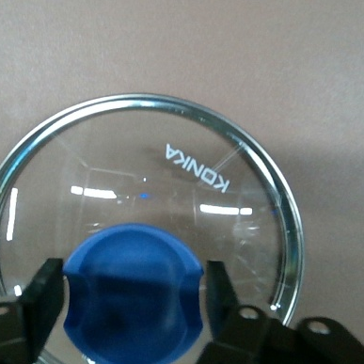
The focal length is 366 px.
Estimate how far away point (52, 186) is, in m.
0.19
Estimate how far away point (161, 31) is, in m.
0.19
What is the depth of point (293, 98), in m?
0.19
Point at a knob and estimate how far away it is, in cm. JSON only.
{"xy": [133, 306], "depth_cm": 14.8}
